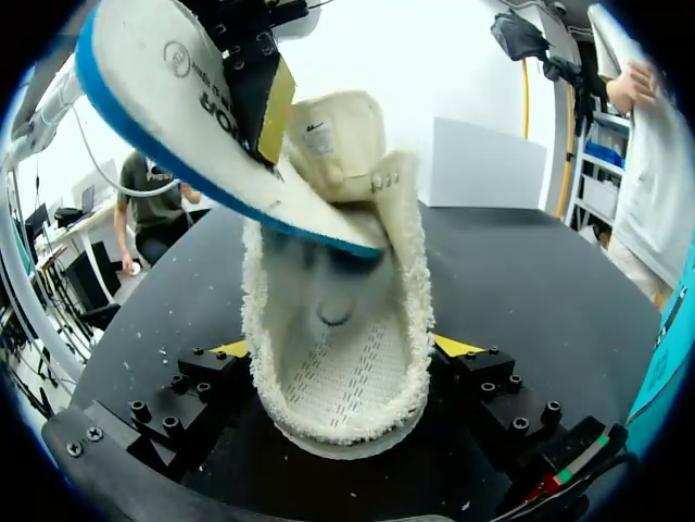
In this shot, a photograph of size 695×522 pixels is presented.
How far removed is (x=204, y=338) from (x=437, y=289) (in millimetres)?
172

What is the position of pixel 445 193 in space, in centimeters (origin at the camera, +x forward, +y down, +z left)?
(32.7, -10.1, -15.1)

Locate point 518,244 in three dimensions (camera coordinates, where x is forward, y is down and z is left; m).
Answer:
(0.230, -0.017, -0.212)

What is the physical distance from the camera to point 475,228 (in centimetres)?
26.7

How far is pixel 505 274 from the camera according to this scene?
17.9 centimetres

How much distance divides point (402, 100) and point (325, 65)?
0.53 metres

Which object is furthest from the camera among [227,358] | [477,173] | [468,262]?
[477,173]

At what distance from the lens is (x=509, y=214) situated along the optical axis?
1.052 ft

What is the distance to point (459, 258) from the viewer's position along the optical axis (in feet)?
0.68

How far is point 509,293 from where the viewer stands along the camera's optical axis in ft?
0.51

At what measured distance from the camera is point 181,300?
156 millimetres

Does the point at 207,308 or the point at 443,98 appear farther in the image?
the point at 443,98

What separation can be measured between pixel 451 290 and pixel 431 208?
0.652ft

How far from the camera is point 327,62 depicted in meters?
1.00

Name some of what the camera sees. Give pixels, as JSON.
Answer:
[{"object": "fuzzy collar", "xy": [337, 424]}, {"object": "tongue", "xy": [341, 137]}, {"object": "insole", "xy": [173, 119]}]

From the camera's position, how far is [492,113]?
44.18 inches

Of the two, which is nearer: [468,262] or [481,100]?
[468,262]

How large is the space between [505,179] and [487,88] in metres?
1.39
